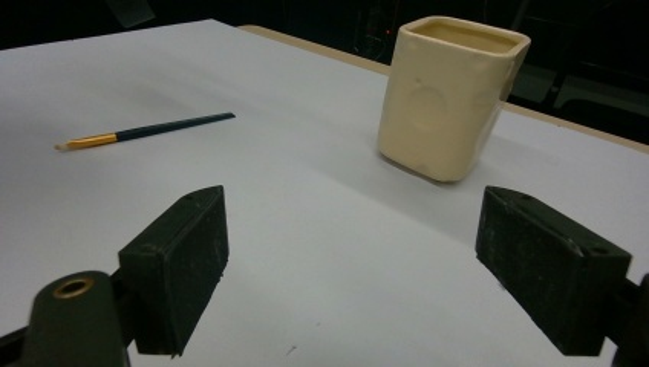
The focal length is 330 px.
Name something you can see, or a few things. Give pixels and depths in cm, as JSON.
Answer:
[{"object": "brush", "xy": [153, 130], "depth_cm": 30.1}, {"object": "cream square cup", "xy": [447, 98], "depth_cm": 23.2}]

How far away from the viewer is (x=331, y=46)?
5.394 feet

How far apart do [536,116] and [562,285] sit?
466 millimetres

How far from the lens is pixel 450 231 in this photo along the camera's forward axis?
23.6 centimetres

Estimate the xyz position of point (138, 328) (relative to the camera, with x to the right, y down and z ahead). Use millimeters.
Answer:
(-37, 29, 66)

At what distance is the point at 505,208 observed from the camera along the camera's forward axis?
0.277 feet

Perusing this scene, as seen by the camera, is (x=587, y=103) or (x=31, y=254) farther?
(x=587, y=103)

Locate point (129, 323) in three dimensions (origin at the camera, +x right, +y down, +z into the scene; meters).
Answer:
(-0.037, 0.027, 0.063)

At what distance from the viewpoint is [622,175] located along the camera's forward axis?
31.5 centimetres

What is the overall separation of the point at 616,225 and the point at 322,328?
24.7 centimetres

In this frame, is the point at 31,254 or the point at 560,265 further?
the point at 31,254

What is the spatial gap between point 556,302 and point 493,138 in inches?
12.57

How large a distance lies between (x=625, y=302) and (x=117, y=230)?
241 mm

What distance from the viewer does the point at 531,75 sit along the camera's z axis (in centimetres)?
144.7

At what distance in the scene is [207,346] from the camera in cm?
16.1

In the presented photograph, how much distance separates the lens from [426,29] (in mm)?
272

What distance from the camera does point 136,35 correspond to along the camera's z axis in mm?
514

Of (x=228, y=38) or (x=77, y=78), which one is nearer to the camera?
(x=77, y=78)
